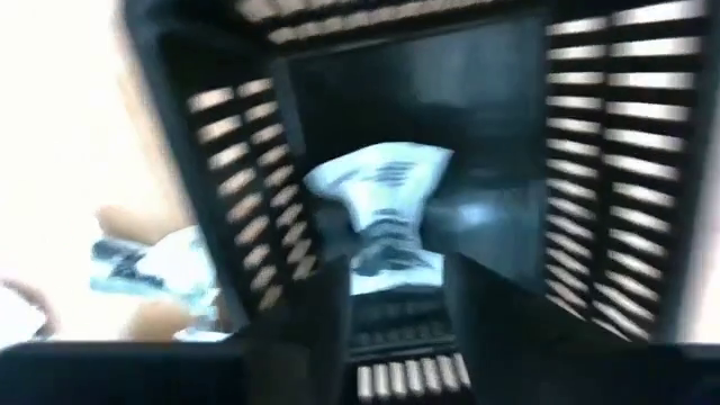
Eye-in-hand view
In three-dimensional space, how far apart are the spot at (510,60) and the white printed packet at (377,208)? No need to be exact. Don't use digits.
sixty-five millimetres
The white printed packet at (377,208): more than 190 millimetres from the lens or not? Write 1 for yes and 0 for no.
0
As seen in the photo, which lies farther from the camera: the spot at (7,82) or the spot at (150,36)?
the spot at (7,82)
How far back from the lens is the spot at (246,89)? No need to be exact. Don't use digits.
one hundred millimetres
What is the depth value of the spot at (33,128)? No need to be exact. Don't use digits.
one hundred twenty-seven millimetres
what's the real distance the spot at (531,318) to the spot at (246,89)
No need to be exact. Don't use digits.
eighty-eight millimetres
